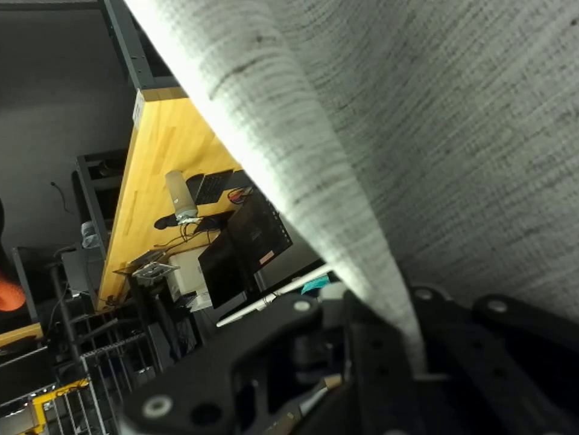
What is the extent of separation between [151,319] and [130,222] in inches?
76.01

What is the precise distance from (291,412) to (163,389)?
44 millimetres

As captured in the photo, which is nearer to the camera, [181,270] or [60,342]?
[181,270]

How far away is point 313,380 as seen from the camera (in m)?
0.125

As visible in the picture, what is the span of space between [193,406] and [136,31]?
1642mm

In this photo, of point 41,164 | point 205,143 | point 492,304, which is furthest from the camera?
point 41,164

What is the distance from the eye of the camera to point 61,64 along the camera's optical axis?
2312 mm

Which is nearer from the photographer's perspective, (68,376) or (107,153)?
(107,153)

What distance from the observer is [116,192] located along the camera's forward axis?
3.418 m

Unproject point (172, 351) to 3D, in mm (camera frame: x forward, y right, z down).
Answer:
(4324, -1146, 1318)

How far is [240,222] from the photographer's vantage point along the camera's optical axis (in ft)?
8.370

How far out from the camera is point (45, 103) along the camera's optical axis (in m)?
2.554

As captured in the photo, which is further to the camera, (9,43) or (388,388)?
(9,43)

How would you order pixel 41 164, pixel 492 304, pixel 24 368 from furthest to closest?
pixel 24 368
pixel 41 164
pixel 492 304

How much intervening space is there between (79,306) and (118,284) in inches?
40.92

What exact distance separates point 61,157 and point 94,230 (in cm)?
57.1

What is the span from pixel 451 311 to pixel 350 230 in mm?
35

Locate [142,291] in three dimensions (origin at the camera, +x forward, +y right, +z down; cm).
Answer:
(392.0, -131.4, 65.8)

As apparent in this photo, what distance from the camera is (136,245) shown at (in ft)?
9.411

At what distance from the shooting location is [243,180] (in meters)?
2.381

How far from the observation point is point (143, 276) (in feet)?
11.468

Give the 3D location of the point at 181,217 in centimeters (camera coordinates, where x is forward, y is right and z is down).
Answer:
(191.9, -47.2, -0.1)

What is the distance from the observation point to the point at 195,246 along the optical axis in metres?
3.311
